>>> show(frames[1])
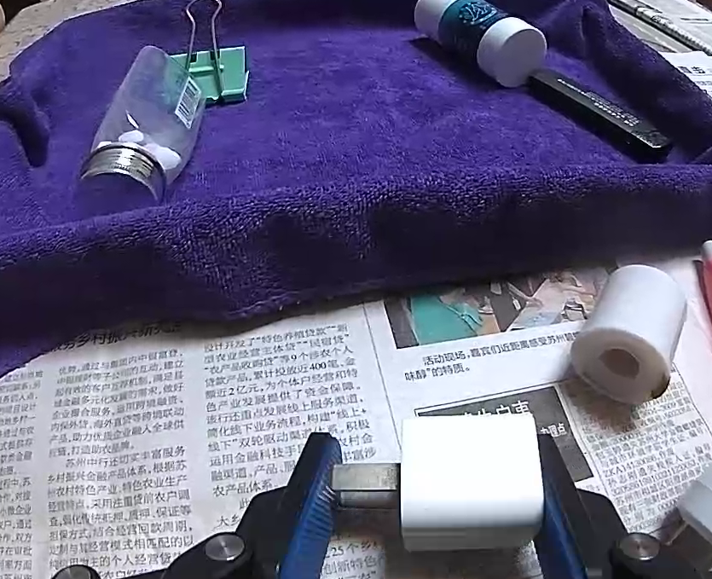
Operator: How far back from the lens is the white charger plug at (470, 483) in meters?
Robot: 0.09
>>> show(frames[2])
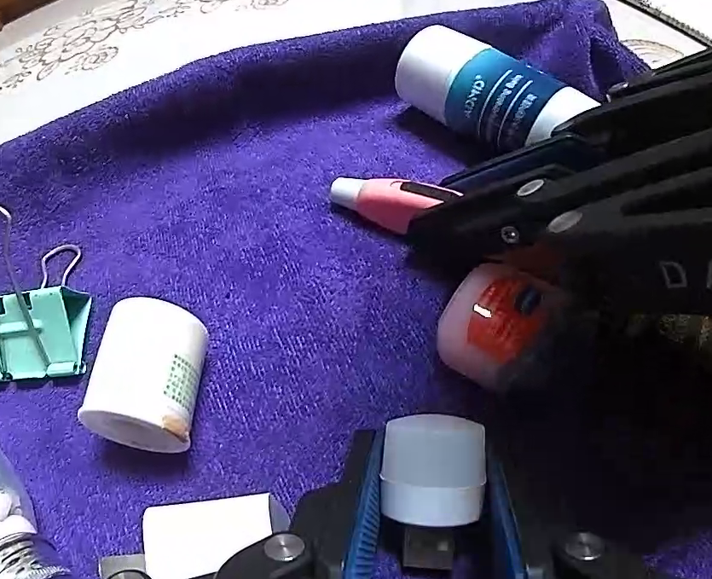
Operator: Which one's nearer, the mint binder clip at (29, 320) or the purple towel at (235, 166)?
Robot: mint binder clip
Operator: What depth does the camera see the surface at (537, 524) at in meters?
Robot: 0.08
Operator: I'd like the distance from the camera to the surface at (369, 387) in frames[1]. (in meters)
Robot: 0.14
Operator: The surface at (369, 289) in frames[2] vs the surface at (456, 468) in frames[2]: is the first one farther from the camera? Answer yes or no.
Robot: Yes
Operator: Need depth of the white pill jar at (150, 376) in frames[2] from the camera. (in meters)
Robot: 0.12
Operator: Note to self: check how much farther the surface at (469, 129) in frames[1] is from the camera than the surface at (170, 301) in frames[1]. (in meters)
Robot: 0.08
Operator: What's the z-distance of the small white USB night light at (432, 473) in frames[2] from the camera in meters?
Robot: 0.10
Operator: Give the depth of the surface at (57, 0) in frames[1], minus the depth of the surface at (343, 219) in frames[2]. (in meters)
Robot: 0.24
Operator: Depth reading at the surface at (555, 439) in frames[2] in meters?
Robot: 0.13
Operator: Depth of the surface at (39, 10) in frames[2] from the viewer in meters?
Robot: 1.41
